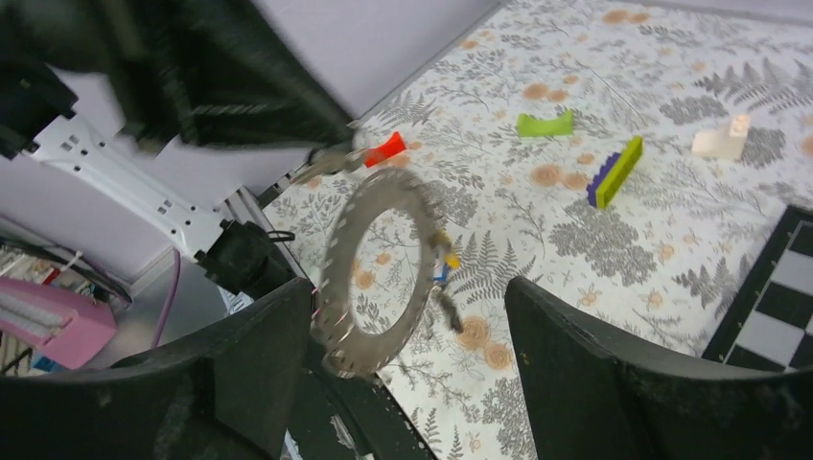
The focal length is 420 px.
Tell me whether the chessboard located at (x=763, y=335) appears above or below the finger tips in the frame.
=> The chessboard located at (x=763, y=335) appears below the finger tips in the frame.
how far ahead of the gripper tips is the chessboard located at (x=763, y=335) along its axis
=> 7.6 cm in the pointing direction.
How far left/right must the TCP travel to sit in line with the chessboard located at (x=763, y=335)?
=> For the chessboard located at (x=763, y=335): 30.1 cm right.
